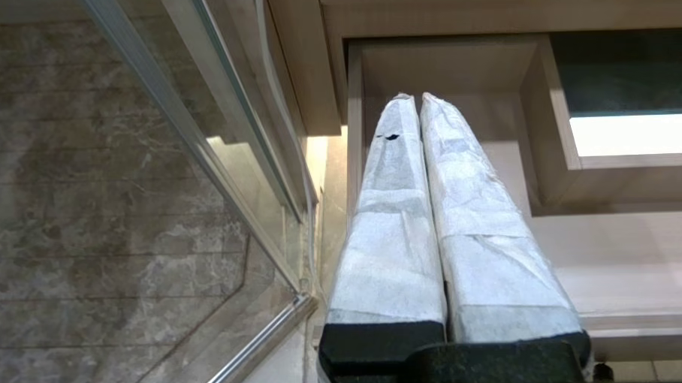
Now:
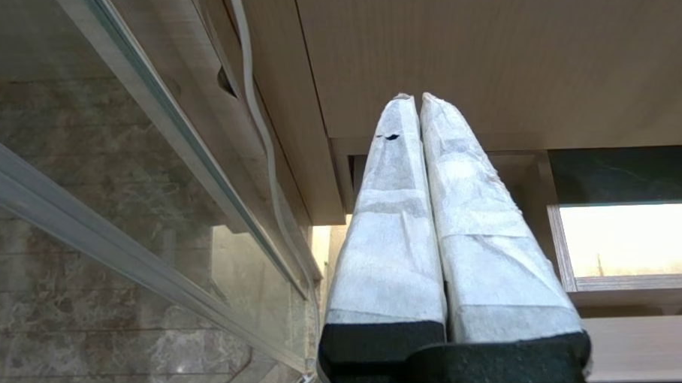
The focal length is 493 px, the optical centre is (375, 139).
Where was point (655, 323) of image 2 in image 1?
[664, 218]
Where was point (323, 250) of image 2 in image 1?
[319, 171]
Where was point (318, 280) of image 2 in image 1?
[315, 203]
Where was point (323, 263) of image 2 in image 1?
[318, 188]
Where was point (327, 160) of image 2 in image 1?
[320, 39]
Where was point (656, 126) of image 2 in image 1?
out of view
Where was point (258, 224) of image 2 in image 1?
[247, 97]
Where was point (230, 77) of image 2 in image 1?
out of view
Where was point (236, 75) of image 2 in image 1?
out of view
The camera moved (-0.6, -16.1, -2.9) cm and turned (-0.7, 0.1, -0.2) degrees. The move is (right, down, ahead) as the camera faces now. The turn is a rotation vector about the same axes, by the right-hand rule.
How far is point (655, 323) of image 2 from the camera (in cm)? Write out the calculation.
Match in image 1: (664, 218)
Lens distortion: small
Corrected for the turn = (664, 218) rotated by (0.7, -0.1, 0.2) degrees = (662, 213)
Parallax in y = 213 - 323 = -110 px
Pixels from centre = 213 - 139 = 74 px
Depth = (focal length * move down - pixels from centre * move ahead) / parallax = (493 * (-16.1) - 74 * (-2.9)) / (-110) = (-7937.3 - (-214.6)) / (-110) = -7722.7 / (-110) = 70.2 cm
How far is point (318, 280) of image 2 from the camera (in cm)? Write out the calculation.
Match in image 1: (315, 203)
Lens distortion: small
Corrected for the turn = (315, 203) rotated by (0.7, -0.1, 0.2) degrees = (314, 197)
Parallax in y = 197 - 280 = -83 px
Pixels from centre = 197 - 139 = 58 px
Depth = (focal length * move down - pixels from centre * move ahead) / parallax = (493 * (-16.1) - 58 * (-2.9)) / (-83) = (-7937.3 - (-168.2)) / (-83) = -7769.1 / (-83) = 93.6 cm
